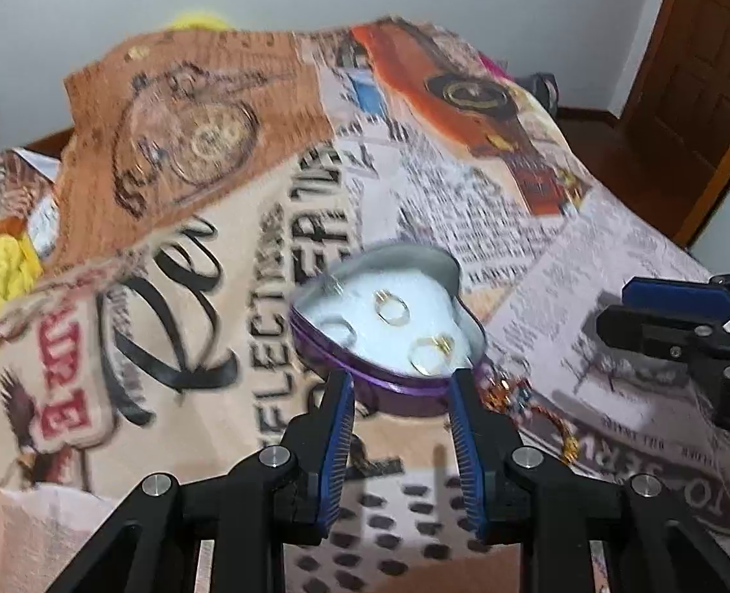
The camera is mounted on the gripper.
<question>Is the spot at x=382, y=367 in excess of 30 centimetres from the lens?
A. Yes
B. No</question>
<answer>B.</answer>
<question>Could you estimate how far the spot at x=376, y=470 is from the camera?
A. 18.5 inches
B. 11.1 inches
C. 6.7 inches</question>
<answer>C.</answer>
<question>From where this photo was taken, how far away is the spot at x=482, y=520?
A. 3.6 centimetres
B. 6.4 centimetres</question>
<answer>B.</answer>
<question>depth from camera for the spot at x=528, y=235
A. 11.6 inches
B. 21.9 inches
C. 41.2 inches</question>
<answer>A.</answer>
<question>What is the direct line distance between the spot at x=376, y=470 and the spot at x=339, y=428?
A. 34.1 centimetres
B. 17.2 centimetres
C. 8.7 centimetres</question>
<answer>C.</answer>
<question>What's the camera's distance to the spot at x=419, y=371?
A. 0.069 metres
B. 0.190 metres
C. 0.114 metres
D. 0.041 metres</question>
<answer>B.</answer>
